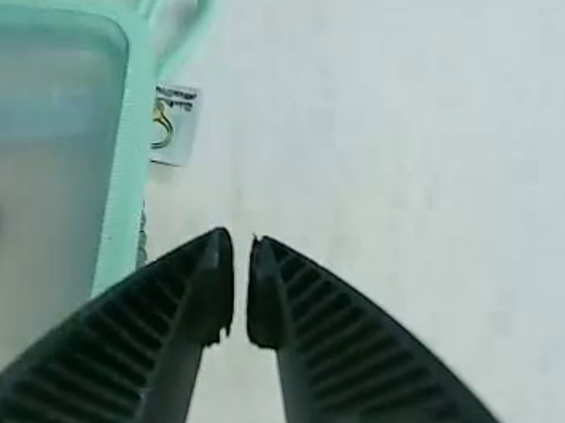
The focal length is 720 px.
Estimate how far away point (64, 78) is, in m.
0.267
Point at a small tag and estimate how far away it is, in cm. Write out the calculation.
Pixel: (179, 102)
Opposite edges: (169, 164), (179, 85)
Apparent span = √((179 − 169)² + (164 − 85)²) = 80 px
True span ≈ 3.1 cm
Distance = focal length × true span / apparent span = 720 × 3.1 / 80 = 27.9 cm
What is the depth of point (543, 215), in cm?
28.5
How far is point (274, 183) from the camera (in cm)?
27.0
